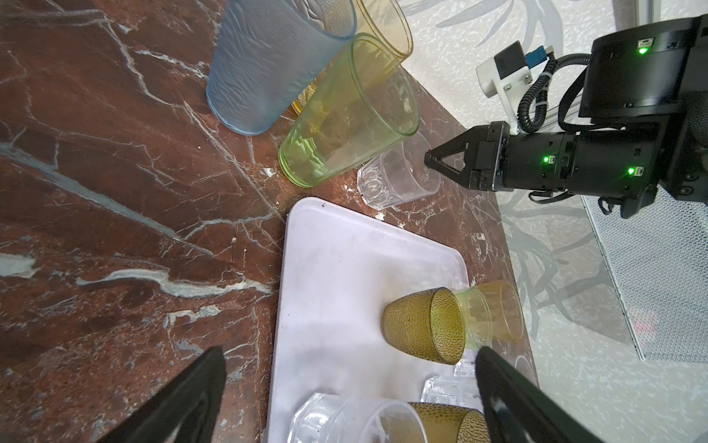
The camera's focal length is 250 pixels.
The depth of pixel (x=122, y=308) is 6.5 inches.
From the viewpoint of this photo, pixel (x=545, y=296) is 27.4 inches away.
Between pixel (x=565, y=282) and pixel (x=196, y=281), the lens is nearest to pixel (x=196, y=281).
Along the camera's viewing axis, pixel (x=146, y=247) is 7.2 inches out.
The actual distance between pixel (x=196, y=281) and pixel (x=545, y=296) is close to 33.4 inches.
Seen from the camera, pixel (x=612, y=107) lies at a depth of 7.7 inches.
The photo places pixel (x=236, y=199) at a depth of 9.3 inches.
